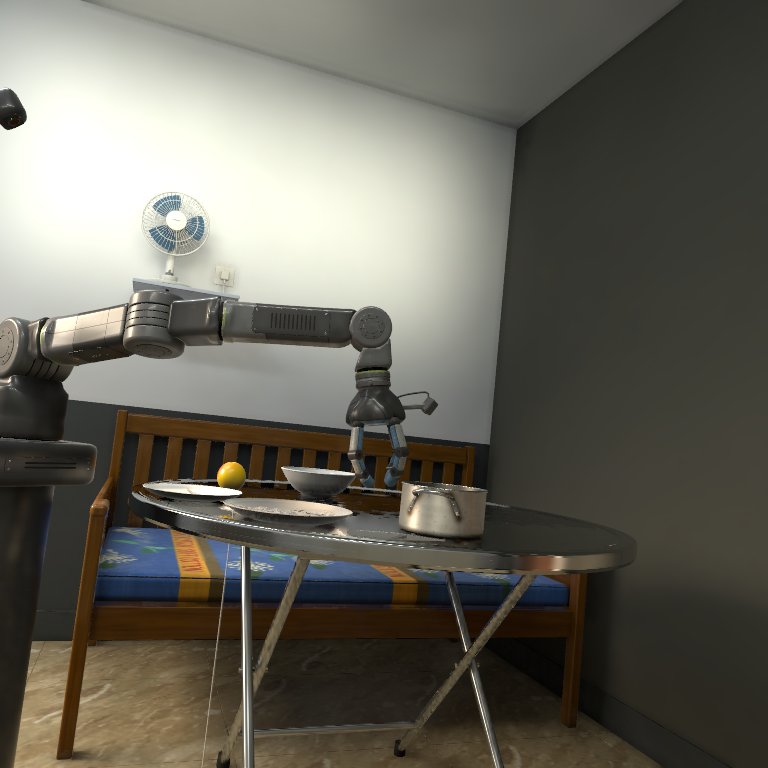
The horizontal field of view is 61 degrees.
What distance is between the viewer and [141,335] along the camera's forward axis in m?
1.062

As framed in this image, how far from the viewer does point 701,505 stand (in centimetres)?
201.2

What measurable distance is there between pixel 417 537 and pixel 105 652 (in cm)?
197.4

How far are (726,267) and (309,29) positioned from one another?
1.936 meters

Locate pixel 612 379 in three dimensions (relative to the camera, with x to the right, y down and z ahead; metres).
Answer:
(0.868, -0.017, 2.473)

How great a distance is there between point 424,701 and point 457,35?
8.581 feet

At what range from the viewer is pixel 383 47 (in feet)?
9.302

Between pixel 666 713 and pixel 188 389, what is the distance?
2.134 m

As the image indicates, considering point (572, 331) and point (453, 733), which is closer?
point (453, 733)

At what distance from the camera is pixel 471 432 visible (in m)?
3.252

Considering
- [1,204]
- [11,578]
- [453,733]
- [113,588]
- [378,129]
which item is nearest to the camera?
[11,578]

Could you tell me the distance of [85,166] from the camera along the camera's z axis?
269.8 cm

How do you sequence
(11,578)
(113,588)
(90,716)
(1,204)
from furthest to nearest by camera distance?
(1,204) → (90,716) → (113,588) → (11,578)

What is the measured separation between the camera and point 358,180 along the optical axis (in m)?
3.111

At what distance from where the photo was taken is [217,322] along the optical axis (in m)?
1.057

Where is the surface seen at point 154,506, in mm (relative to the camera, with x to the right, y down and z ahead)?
(-420, 224, 1193)

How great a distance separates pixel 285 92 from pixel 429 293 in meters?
1.145

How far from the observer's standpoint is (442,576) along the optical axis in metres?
2.242

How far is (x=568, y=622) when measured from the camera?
7.440 ft

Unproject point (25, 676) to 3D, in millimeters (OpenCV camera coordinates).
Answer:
(-667, 545, 1213)

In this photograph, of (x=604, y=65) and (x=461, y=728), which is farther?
(x=604, y=65)

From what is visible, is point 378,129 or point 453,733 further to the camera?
point 378,129

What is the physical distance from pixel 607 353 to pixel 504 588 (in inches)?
38.52
